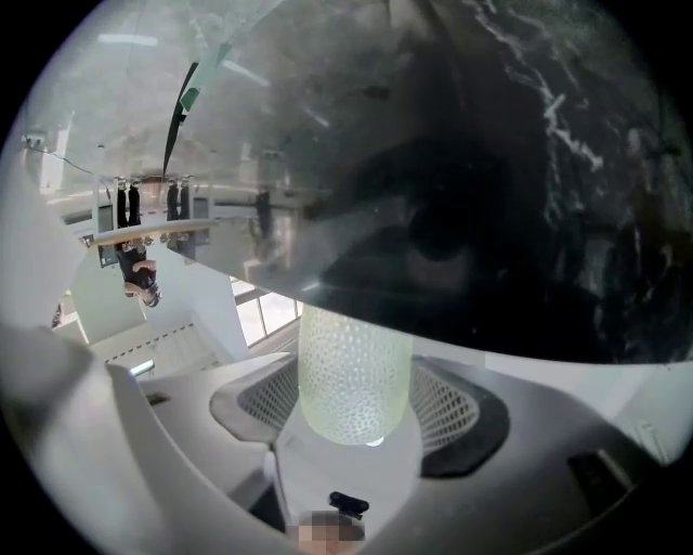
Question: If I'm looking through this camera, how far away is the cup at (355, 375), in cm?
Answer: ~7.8 cm

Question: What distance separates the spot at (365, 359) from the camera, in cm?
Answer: ~7.8 cm

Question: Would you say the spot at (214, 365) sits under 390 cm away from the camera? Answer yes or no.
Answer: Yes

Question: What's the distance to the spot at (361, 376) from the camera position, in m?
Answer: ~0.078 m

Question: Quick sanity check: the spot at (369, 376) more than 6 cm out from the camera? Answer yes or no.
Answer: Yes

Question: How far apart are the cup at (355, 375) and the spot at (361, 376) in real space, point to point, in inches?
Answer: ~0.1 in

